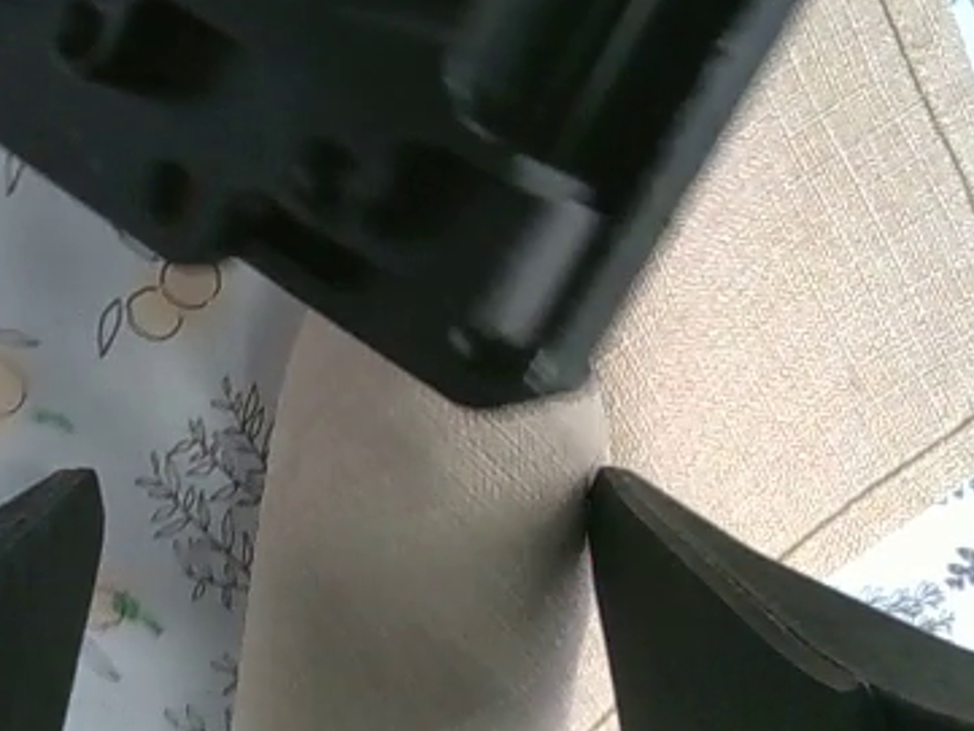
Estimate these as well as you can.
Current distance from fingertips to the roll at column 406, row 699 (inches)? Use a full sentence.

Right now, the roll at column 406, row 699 is 1.3 inches from the gripper tips.

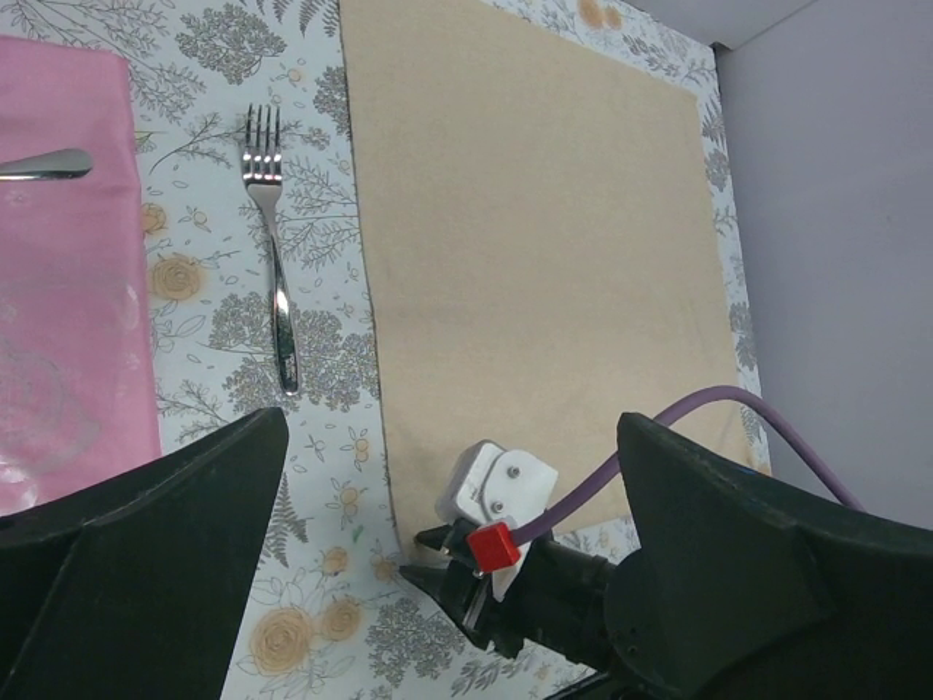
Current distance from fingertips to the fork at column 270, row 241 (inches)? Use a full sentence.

Right now, the fork at column 270, row 241 is 11.3 inches from the gripper tips.

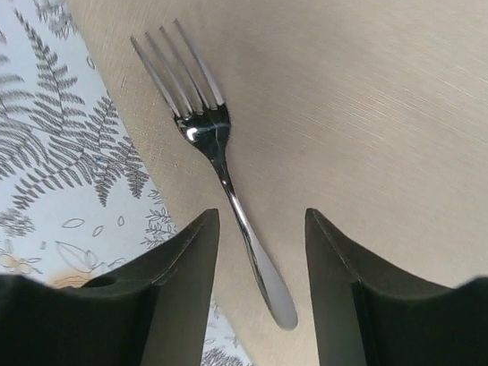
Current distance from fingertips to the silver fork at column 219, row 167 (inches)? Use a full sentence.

Right now, the silver fork at column 219, row 167 is 1.6 inches from the gripper tips.

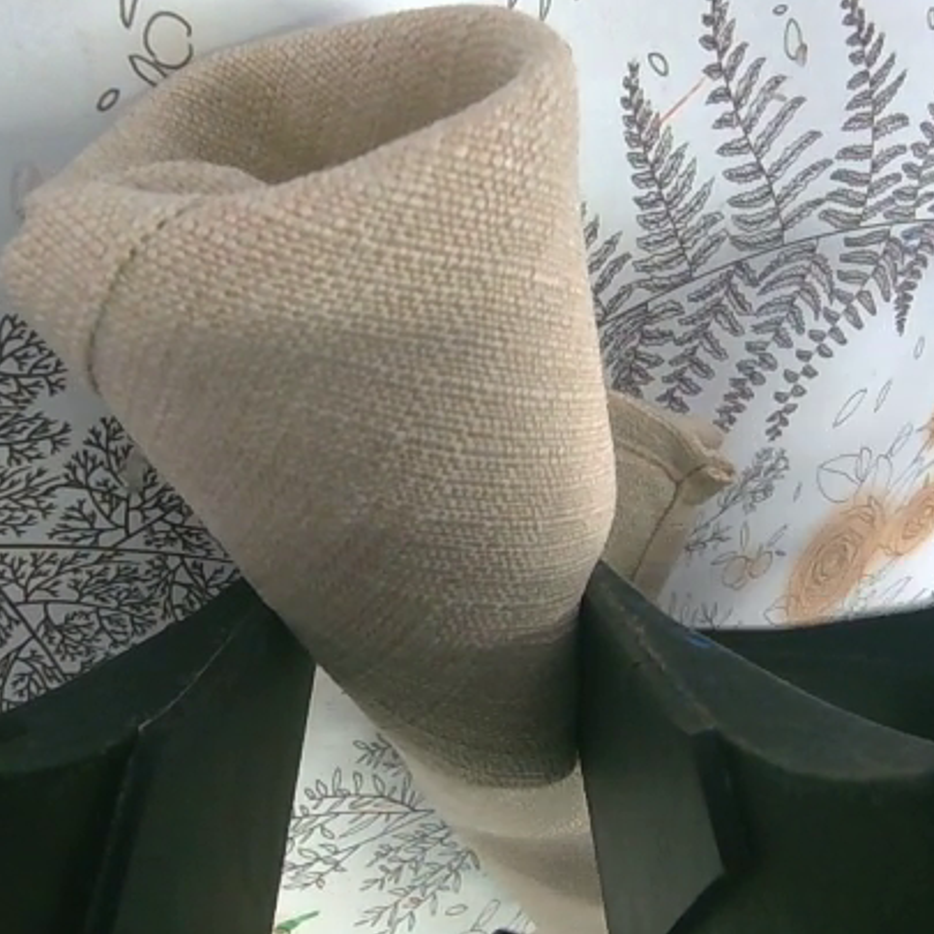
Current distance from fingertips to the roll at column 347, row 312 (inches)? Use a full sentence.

Right now, the roll at column 347, row 312 is 2.8 inches from the gripper tips.

